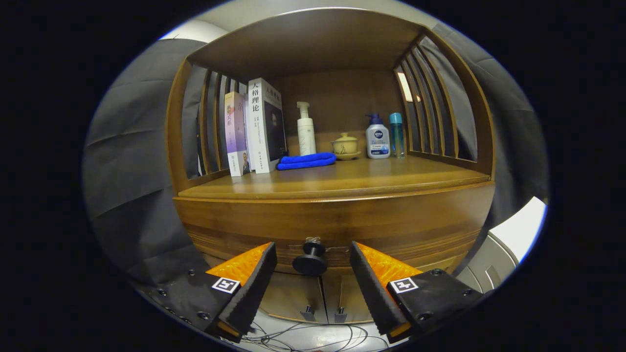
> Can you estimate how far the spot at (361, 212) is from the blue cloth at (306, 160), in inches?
9.1
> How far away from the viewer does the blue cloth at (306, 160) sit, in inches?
14.3
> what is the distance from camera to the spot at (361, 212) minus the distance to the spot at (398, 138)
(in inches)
-8.5
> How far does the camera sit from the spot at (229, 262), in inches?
3.8
